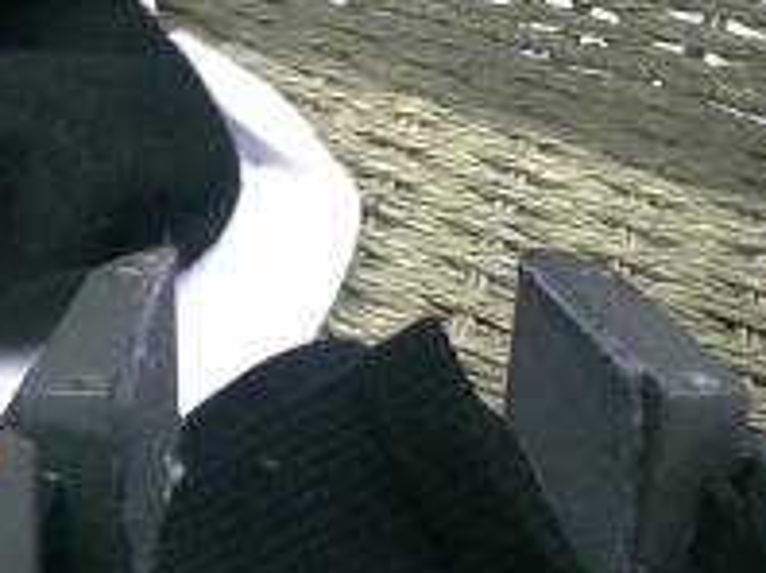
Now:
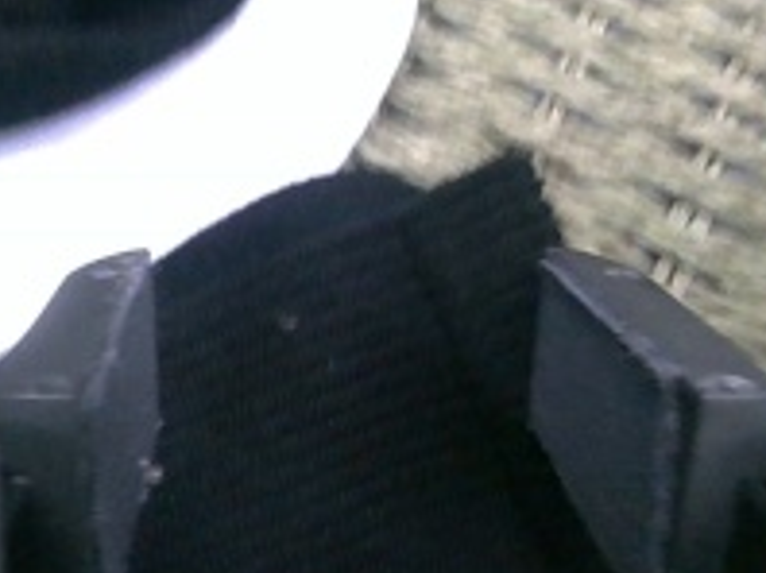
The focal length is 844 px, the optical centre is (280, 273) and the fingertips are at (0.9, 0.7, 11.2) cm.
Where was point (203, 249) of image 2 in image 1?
[206, 416]
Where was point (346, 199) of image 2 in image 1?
[312, 364]
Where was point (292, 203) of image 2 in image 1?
[271, 372]
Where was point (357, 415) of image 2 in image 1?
[332, 531]
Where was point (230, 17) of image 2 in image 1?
[218, 236]
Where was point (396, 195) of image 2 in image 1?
[350, 356]
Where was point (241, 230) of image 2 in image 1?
[233, 398]
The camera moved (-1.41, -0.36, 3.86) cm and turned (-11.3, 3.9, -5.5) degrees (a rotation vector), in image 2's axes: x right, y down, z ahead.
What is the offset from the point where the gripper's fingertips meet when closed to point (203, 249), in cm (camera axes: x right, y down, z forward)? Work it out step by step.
Match in image 1: (206, 416)
Lens distortion: small
With the camera's turn undone = (206, 416) rotated by (11.3, -3.9, 5.5) degrees = (144, 238)
Parallax in x = 144 − 203 = -59 px
Pixels from centre = 144 − 280 = -136 px
Depth = (focal length × move right − pixels from centre × move ahead) / parallax = (844 × (-1.41) − (-136) × 3.86) / (-59) = (-1190.04 − (-524.96)) / (-59) = -665.08 / (-59) = 11.3 cm
Right of the camera = (x − centre x) × depth / focal length = (203 − 280) × 11.3 / 844 = -1.0 cm
Down from the camera = (y − centre y) × depth / focal length = (249 − 273) × 11.3 / 844 = -0.3 cm
From the fingertips = (right, down, depth) − fingertips = (-1.0, -0.3, 11.3) − (0.9, 0.7, 11.2) = (-1.9, -1.0, 0.1) cm
Would the fingertips close on that exact spot? yes
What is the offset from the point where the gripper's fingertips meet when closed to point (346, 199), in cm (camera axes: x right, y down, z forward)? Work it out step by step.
Match in image 1: (312, 364)
Lens distortion: small
With the camera's turn undone = (312, 364) rotated by (11.3, -3.9, 5.5) degrees = (254, 197)
Parallax in x = 254 − 346 = -92 px
Pixels from centre = 254 − 280 = -26 px
Depth = (focal length × move right − pixels from centre × move ahead) / parallax = (844 × (-1.41) − (-26) × 3.86) / (-92) = (-1190.04 − (-100.36)) / (-92) = -1089.68 / (-92) = 11.8 cm
Right of the camera = (x − centre x) × depth / focal length = (346 − 280) × 11.8 / 844 = 0.9 cm
Down from the camera = (y − centre y) × depth / focal length = (199 − 273) × 11.8 / 844 = -1.0 cm
From the fingertips = (right, down, depth) − fingertips = (0.9, -1.0, 11.8) − (0.9, 0.7, 11.2) = (0.0, -1.7, 0.6) cm
Would the fingertips close on that exact spot? maybe
